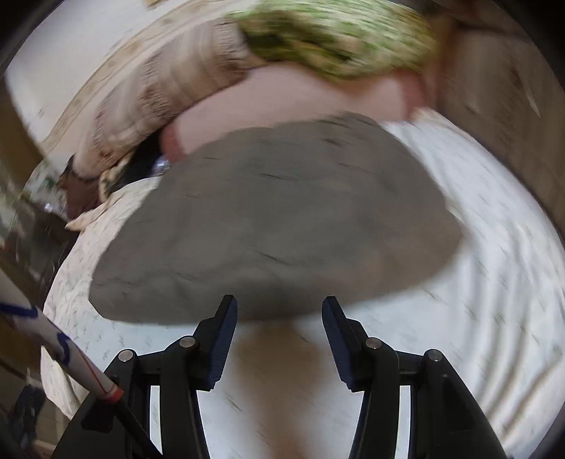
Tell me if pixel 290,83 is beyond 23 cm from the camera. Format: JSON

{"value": true}

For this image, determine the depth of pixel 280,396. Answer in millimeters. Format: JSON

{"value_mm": 183}

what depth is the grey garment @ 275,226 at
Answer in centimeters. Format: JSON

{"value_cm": 20}

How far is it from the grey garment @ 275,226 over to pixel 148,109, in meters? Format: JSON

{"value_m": 0.58}

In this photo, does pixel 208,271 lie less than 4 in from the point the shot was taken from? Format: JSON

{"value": false}

